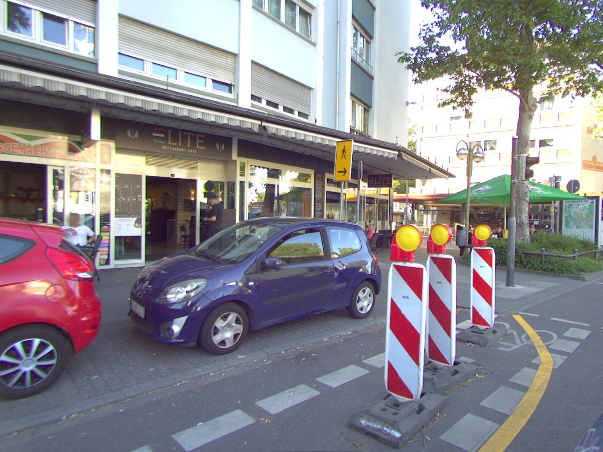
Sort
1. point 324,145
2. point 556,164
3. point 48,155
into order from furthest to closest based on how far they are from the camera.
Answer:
point 556,164, point 324,145, point 48,155

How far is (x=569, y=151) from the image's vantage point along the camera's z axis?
92.1 feet

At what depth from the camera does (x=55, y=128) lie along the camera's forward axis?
26.5ft

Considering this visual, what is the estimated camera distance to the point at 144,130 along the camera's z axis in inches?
361

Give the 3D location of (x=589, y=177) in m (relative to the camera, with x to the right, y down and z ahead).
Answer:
(22.51, -3.66, 28.17)

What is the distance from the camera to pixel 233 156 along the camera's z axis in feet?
35.2

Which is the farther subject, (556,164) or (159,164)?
(556,164)

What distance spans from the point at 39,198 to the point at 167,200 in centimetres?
603

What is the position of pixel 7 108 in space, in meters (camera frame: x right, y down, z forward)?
(-5.73, -2.21, 7.56)

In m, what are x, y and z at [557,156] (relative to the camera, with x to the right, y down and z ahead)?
(20.12, -5.25, 28.47)

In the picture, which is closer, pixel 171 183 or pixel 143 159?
pixel 143 159

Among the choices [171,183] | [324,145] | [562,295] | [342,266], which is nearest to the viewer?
[342,266]

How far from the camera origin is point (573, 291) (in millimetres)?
7775

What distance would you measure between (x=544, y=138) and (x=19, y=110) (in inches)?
1474

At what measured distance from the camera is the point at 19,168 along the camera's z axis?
1145cm

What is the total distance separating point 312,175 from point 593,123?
27.6 m

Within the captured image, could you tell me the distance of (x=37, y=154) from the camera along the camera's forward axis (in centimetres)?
793

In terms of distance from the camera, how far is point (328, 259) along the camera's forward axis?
515 cm

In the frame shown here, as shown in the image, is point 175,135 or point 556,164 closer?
point 175,135

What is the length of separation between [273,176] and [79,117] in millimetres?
5682

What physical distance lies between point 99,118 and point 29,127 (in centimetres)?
169

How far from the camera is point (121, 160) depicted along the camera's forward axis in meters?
9.57

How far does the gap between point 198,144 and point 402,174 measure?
41.2 feet
